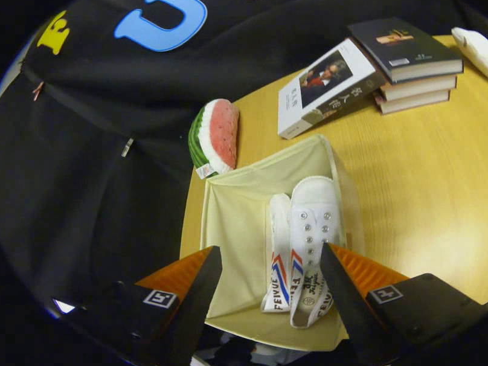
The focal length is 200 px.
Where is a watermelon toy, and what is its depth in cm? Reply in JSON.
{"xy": [215, 134], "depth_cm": 52.7}
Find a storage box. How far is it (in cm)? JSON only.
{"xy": [236, 219], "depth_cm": 34.3}
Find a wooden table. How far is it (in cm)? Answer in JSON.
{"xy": [441, 189], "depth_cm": 23.8}
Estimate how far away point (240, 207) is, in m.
0.36
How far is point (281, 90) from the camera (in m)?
0.53
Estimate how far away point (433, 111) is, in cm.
28.0
